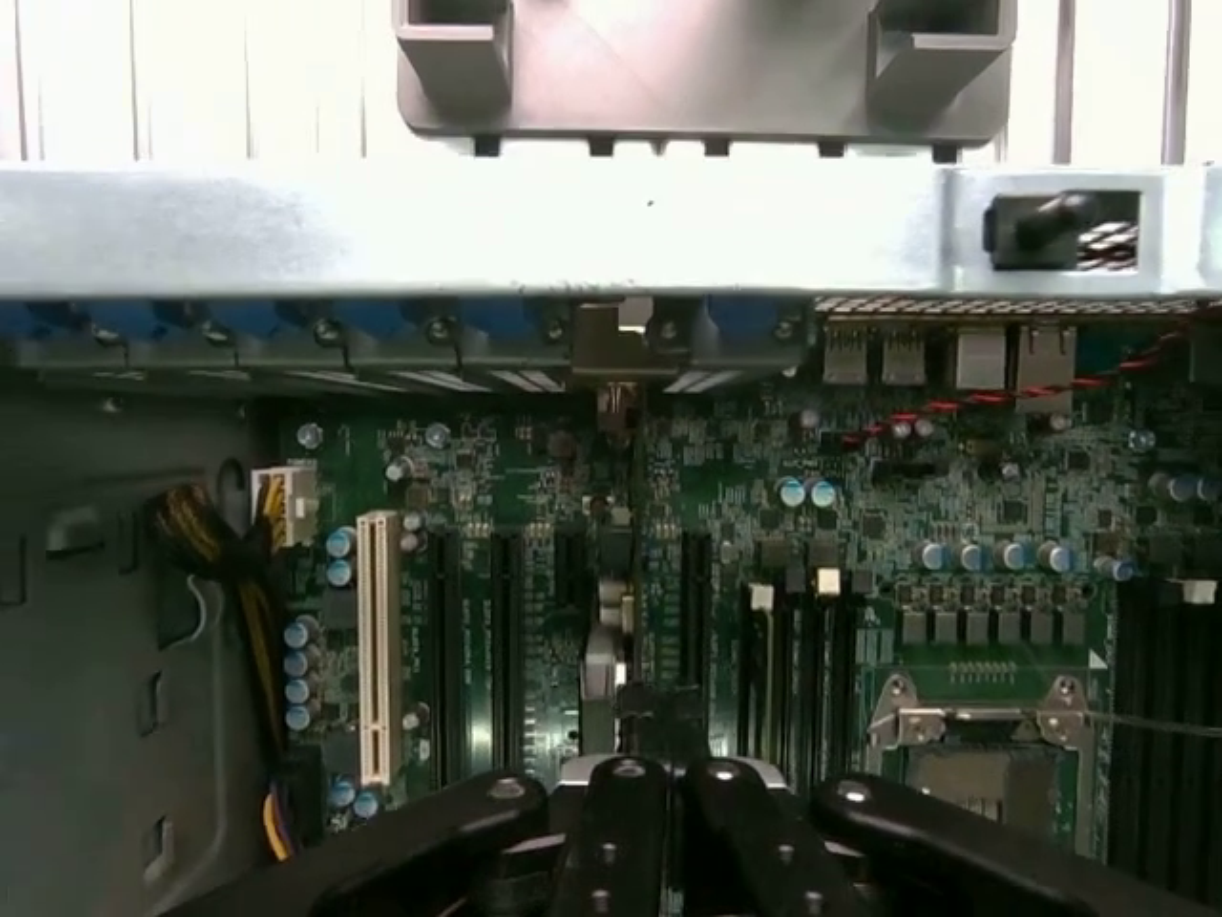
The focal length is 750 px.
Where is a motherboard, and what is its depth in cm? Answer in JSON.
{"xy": [875, 597], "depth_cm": 24.4}
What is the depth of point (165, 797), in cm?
19.4
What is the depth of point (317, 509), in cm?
23.9
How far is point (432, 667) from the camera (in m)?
0.243
